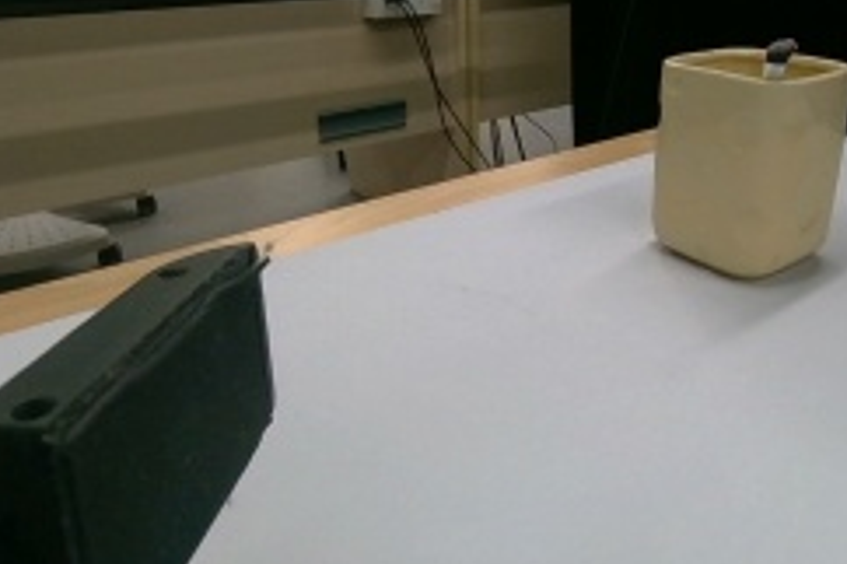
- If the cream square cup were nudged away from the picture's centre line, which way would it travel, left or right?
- right
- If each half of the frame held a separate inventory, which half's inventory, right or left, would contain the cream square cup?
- right
